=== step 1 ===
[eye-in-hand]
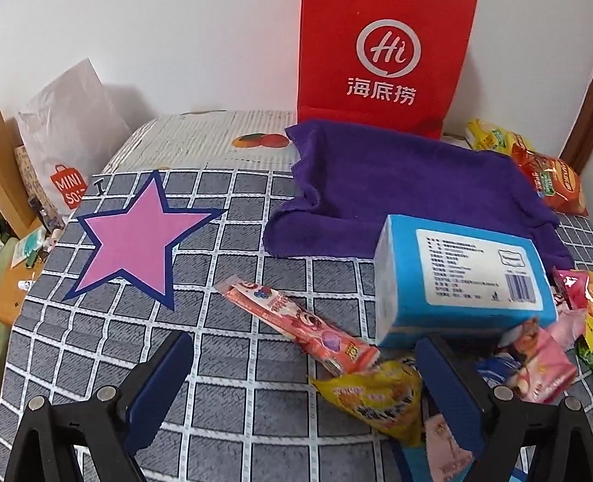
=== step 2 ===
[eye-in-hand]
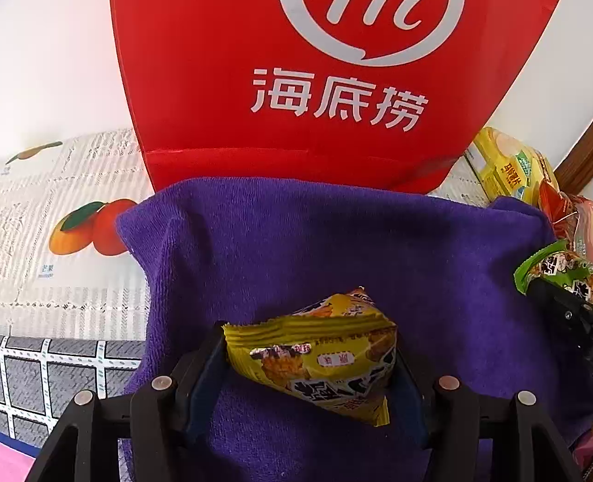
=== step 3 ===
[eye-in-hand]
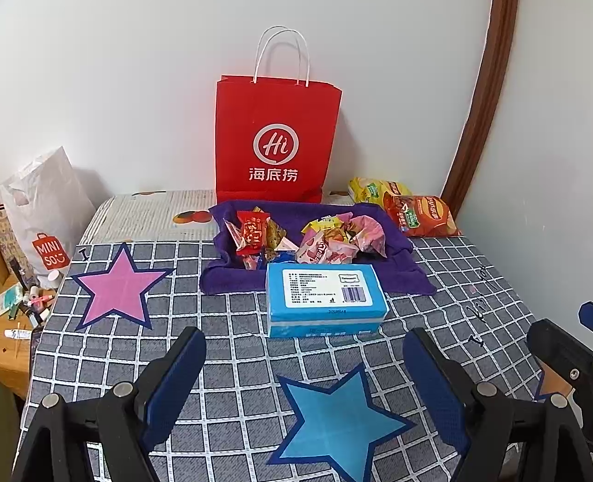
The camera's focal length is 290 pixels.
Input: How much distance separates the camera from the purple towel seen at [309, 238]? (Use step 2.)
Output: 0.172 m
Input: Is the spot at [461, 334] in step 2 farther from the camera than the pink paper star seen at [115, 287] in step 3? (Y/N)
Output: N
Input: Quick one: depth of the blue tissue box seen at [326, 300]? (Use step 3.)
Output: 0.351 m
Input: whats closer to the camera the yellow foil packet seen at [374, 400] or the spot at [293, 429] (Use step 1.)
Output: The yellow foil packet seen at [374, 400]
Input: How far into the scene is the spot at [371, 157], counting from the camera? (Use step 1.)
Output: 0.362 m
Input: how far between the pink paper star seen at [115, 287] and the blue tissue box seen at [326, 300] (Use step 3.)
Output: 0.328 m
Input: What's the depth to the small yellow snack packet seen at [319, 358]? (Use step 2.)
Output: 0.082 m
